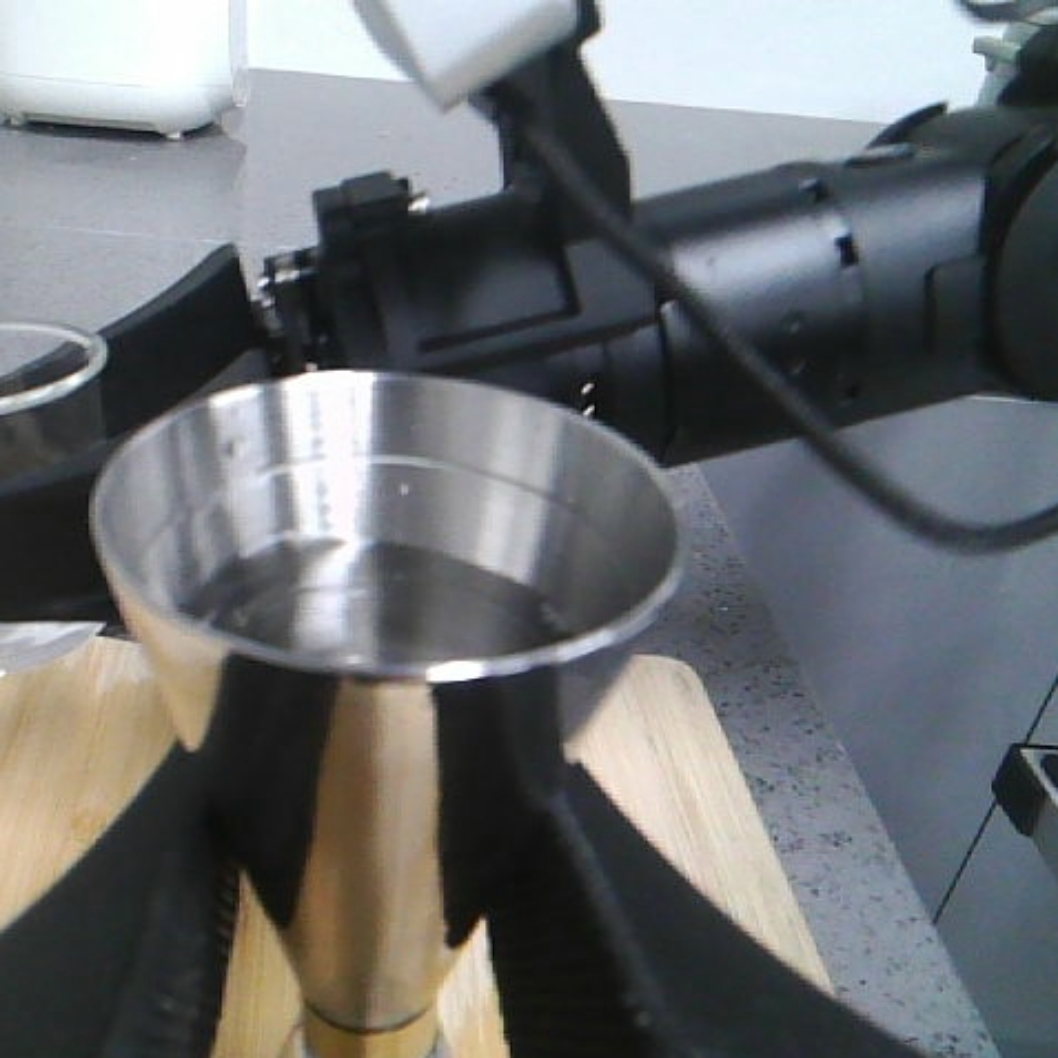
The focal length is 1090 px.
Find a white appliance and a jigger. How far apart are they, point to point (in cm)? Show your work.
White appliance: pixel (134, 65), depth ≈ 81.1 cm
Jigger: pixel (384, 577), depth ≈ 11.4 cm
Offset across the image ≈ 36.7 cm
Depth offset = 81.1 - 11.4 = 69.7 cm
Straight-line distance = sqrt(offset across the image^2 + depth offset^2) = sqrt(36.7^2 + 69.7^2) = 78.8 cm
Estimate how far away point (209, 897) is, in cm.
9.5
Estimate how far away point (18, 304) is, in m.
0.549
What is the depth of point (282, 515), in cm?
11.0
